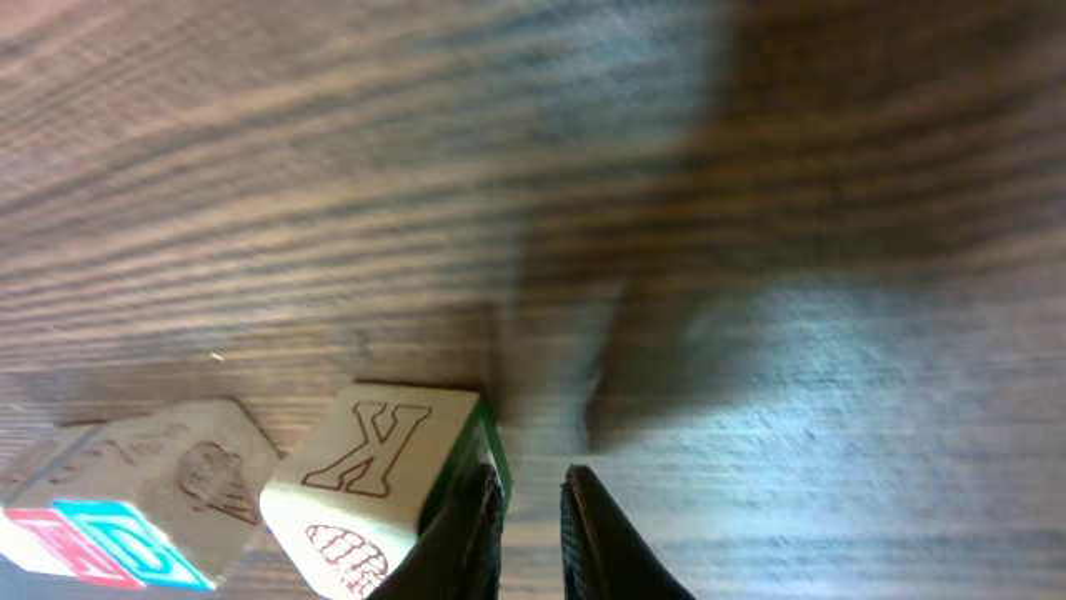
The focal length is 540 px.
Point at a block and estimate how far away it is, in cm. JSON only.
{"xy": [353, 497], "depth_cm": 8.5}
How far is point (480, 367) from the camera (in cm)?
9.8
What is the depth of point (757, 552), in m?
0.10
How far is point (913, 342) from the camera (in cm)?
7.1
